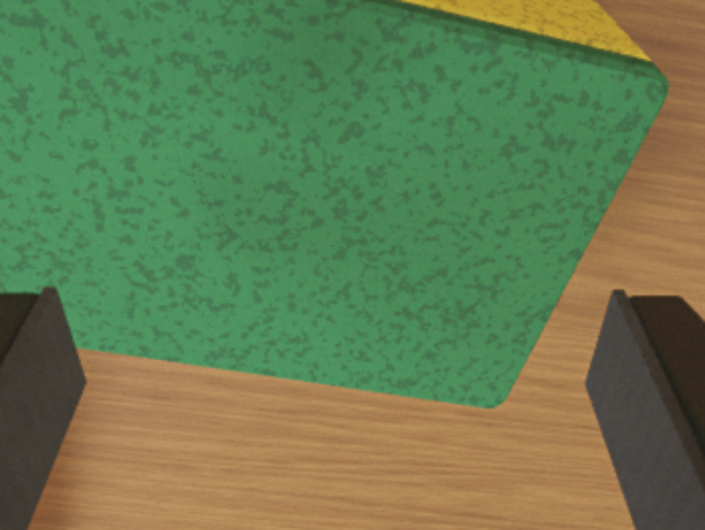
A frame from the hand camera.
- In order to align with the sponge at pixel (227, 126), should the arm translate left or right?
- left
- Please report the distance between the lens and the sponge at pixel (227, 126). (in m)
- 0.102 m
